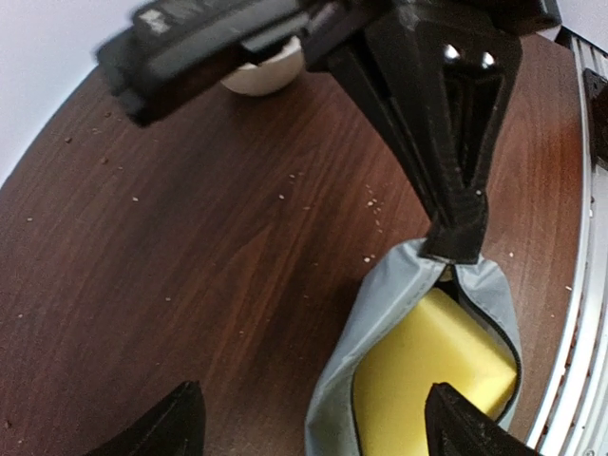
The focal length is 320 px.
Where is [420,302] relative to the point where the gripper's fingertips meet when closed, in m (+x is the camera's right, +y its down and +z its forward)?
(0.046, -0.025, 0.038)

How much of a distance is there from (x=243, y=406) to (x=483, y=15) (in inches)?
10.39

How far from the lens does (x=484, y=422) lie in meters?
0.07

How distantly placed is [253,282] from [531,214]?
257mm

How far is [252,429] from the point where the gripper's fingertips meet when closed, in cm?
15.0

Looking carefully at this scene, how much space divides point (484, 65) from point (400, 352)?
12.1 centimetres

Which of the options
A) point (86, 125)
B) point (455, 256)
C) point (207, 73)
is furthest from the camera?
point (86, 125)

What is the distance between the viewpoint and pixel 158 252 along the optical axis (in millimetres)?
263

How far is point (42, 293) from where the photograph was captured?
257 millimetres

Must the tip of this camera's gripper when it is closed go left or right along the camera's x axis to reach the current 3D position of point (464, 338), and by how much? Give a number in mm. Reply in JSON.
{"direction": "right", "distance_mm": 61}

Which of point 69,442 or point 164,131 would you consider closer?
point 69,442

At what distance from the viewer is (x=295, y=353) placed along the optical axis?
224mm

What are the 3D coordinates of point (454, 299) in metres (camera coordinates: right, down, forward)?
(0.063, 0.028, 0.131)

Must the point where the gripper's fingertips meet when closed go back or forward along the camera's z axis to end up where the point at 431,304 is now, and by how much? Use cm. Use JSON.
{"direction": "forward", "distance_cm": 3.7}

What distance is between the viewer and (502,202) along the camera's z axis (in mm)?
256

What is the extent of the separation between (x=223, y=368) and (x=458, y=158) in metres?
0.21

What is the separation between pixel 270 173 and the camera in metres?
0.28

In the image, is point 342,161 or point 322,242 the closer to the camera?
point 322,242

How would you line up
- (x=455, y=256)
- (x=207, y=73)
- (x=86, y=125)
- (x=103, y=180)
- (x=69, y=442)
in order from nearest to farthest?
(x=207, y=73), (x=455, y=256), (x=69, y=442), (x=103, y=180), (x=86, y=125)

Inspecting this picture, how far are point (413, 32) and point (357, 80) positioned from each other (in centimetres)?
3.4

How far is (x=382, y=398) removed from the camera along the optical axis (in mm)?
132

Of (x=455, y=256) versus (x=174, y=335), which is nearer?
(x=455, y=256)

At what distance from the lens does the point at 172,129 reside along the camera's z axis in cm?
31.6

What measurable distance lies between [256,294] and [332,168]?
0.13 m

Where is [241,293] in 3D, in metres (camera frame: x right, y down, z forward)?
(-0.055, 0.043, 0.244)

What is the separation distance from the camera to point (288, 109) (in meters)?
0.31

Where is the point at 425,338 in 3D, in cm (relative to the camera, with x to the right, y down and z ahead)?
(4.8, 4.3, 12.5)
